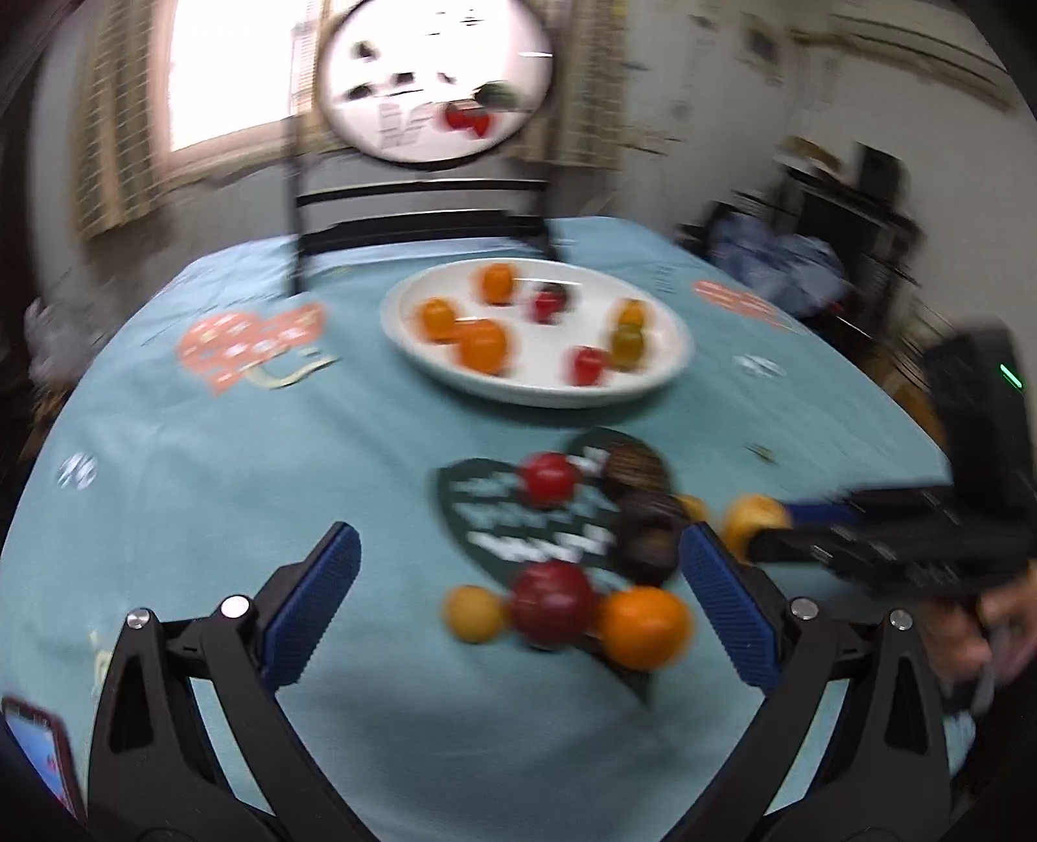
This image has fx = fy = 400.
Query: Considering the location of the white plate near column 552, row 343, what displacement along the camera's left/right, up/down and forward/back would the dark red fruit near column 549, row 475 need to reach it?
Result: 14 millimetres right / 91 millimetres up / 139 millimetres forward
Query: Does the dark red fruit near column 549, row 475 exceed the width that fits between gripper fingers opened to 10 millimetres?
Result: Yes
